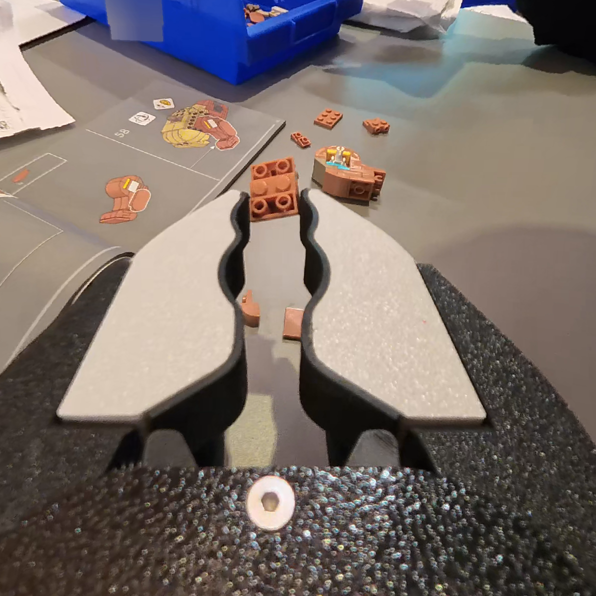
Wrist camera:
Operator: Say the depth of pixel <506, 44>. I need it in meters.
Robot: I'd say 0.460 m.
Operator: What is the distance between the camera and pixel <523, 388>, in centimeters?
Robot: 7.3 cm, roughly.
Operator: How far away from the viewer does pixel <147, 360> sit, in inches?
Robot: Estimated at 2.9 in.
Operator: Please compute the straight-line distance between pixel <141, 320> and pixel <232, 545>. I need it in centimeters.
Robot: Best guess: 4.3 cm.
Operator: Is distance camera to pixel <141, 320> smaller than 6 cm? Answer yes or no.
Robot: No.
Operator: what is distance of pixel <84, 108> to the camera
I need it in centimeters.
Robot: Somewhere near 29.2 cm.
